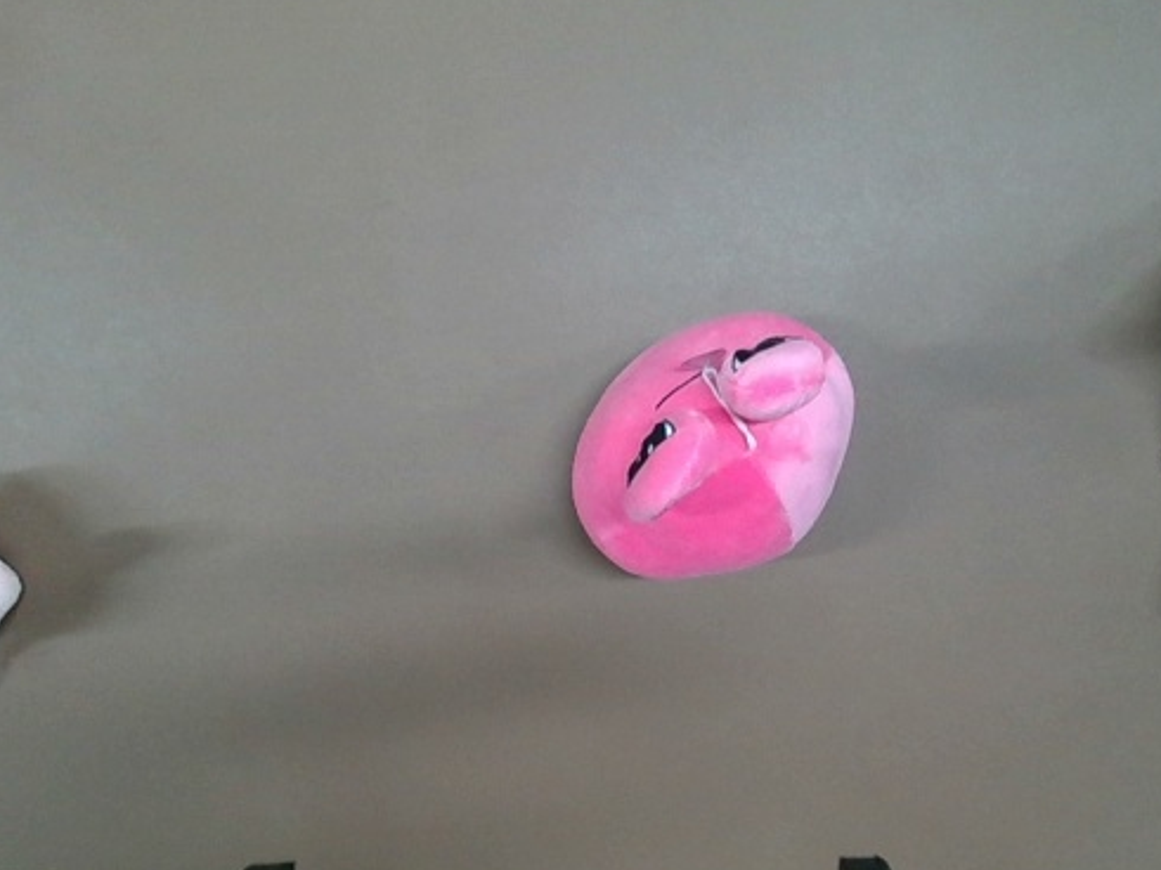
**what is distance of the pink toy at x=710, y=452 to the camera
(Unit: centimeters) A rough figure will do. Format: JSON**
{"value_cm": 49}

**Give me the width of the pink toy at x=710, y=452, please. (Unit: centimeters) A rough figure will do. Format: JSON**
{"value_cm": 17}

